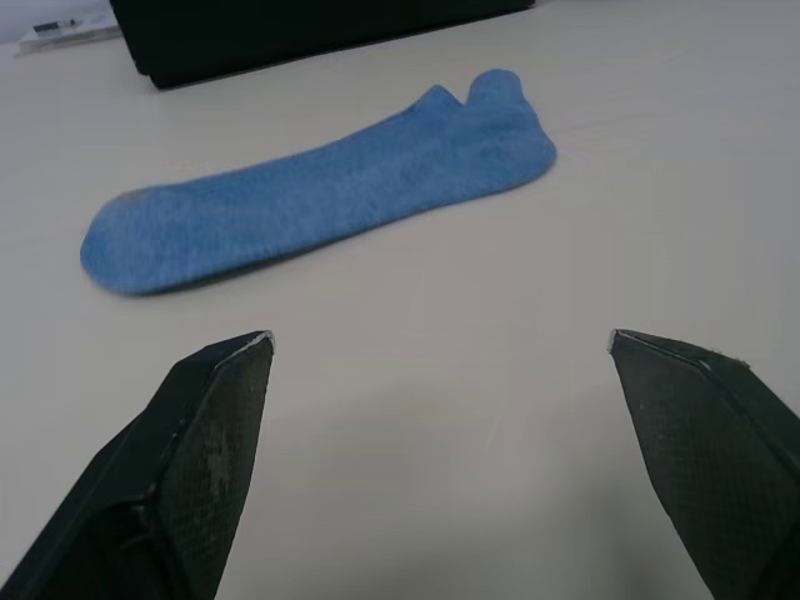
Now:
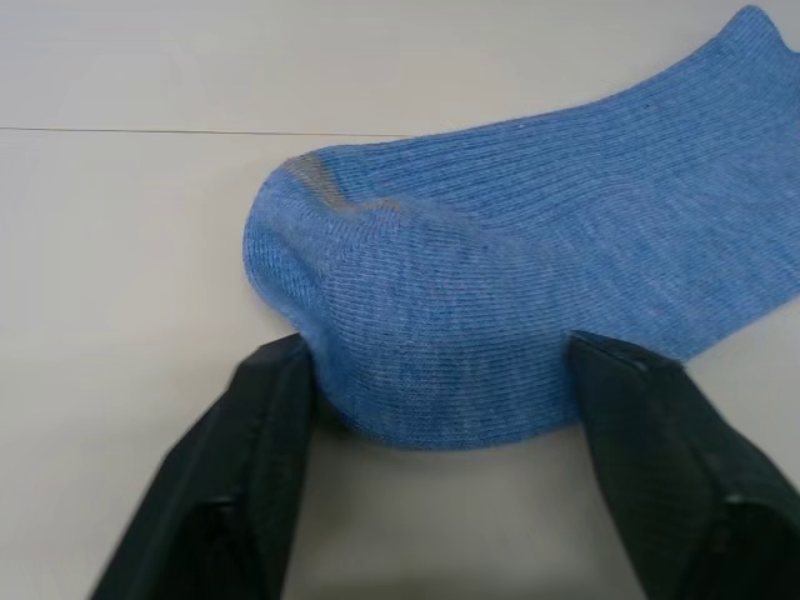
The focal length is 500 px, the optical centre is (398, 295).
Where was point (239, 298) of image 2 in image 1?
[153, 305]
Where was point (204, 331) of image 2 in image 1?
[131, 324]
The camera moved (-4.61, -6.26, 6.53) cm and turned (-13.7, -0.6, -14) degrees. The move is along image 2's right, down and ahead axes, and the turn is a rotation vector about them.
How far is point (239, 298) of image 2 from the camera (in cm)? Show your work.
In image 1: (153, 305)
Lens distortion: small
Without the rotation = (153, 305) rotated by (13.7, 0.6, 14) degrees = (170, 123)
Disparity in y = 123 − 298 = -175 px
Pixels from centre = 123 − 295 = -172 px
Depth = (focal length × move down − pixels from centre × move ahead) / disparity = (500 × (-6.26) − (-172) × 6.53) / (-175) = (-3130 − (-1123.16)) / (-175) = -2006.84 / (-175) = 11.5 cm
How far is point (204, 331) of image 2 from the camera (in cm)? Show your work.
In image 1: (131, 324)
Lens distortion: small
Without the rotation = (131, 324) rotated by (13.7, 0.6, 14) degrees = (145, 138)
Disparity in y = 138 − 331 = -193 px
Pixels from centre = 138 − 295 = -157 px
Depth = (focal length × move down − pixels from centre × move ahead) / disparity = (500 × (-6.26) − (-157) × 6.53) / (-193) = (-3130 − (-1025.21)) / (-193) = -2104.79 / (-193) = 10.9 cm
